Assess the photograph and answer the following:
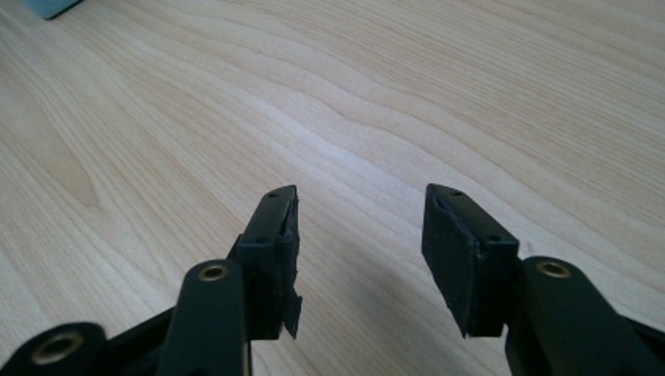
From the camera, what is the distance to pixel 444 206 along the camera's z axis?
0.283 ft

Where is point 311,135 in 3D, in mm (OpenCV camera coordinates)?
(-10, -25, 163)

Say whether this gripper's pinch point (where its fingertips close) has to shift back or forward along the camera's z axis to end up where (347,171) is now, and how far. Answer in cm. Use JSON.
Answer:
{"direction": "forward", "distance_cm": 4.0}

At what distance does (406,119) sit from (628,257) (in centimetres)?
10.2

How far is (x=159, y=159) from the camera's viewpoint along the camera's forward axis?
6.39 inches

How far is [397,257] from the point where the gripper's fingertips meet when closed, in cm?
3.4

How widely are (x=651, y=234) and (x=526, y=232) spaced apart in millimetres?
47

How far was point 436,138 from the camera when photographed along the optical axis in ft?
0.516

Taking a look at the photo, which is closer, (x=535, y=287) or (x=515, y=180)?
(x=535, y=287)

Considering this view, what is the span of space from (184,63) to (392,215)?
5.68 inches

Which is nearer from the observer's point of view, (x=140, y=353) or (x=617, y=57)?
(x=140, y=353)

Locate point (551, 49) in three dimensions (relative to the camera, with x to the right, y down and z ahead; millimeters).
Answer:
(115, -73, 178)

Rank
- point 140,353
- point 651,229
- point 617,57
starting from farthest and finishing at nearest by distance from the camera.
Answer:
point 617,57 > point 651,229 > point 140,353

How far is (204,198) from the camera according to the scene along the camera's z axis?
15.1cm

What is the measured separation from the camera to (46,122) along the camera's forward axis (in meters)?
0.178

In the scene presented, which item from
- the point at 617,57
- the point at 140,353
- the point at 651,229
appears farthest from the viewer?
the point at 617,57

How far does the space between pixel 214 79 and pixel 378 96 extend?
0.089 m

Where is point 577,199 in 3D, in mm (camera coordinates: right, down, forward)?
(101, 5, 139)

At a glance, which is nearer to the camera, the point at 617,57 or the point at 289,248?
the point at 289,248

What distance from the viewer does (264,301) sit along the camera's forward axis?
0.234ft

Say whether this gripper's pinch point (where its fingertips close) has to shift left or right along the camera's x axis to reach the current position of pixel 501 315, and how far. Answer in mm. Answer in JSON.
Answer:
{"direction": "right", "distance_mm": 27}

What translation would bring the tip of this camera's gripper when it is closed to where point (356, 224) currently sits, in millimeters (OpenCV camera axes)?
(1, 9, 28)

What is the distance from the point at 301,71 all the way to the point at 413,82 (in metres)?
0.059

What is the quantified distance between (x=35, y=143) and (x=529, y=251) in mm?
236

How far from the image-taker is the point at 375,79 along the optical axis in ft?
0.578

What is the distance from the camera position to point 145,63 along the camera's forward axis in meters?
0.194

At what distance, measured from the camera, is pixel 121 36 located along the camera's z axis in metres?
0.206
